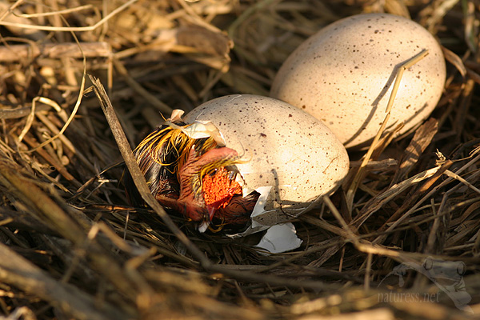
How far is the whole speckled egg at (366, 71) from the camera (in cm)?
119.3
